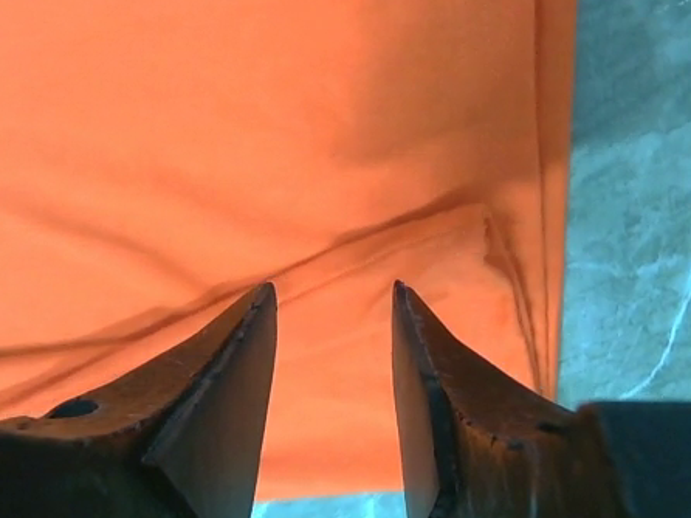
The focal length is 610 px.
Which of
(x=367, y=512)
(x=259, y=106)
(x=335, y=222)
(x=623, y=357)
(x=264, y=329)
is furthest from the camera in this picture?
(x=367, y=512)

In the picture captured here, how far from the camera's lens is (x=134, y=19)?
15.4cm

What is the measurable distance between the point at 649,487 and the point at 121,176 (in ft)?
0.578

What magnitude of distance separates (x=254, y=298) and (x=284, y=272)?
0.066 metres

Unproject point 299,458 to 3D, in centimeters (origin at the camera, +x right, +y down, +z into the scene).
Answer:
(-1.9, 8.2, 25.7)

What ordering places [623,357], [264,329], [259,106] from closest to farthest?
[264,329], [259,106], [623,357]

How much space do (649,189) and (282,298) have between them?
11.8 cm

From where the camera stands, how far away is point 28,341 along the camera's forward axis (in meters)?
0.226

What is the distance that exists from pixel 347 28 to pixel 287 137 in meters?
0.035

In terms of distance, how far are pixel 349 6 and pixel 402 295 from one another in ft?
0.238

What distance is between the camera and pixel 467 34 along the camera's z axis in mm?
150

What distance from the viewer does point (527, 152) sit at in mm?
168

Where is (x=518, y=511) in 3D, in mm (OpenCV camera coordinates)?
(14, 20, 50)

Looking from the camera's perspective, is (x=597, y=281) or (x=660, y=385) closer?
(x=597, y=281)

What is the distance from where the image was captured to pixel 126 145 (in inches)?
6.92

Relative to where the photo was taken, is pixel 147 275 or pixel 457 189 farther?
pixel 147 275

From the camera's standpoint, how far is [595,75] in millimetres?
154

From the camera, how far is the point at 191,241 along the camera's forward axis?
0.639 ft

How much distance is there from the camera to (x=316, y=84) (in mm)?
161

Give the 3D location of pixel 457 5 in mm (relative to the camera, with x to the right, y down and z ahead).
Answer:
(28, -63, 146)

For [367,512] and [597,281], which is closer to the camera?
[597,281]

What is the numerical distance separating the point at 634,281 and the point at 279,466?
0.522ft

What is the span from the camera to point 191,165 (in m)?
0.178
